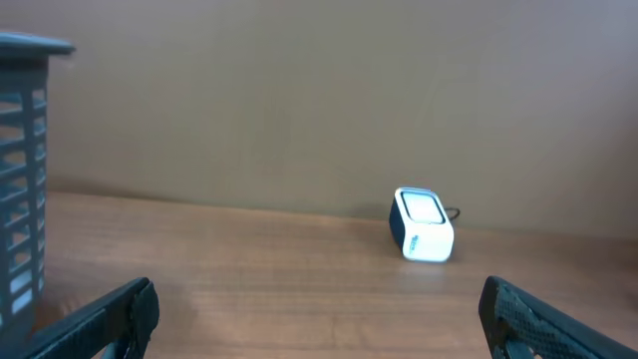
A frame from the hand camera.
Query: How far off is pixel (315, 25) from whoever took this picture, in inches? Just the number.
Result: 21.9
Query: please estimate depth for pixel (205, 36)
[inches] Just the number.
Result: 21.5
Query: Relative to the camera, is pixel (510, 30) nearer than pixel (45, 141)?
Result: no
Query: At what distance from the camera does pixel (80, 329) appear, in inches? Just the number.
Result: 2.6
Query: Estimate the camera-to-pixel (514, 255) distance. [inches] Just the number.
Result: 24.6
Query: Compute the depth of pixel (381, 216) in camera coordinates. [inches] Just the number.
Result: 27.6
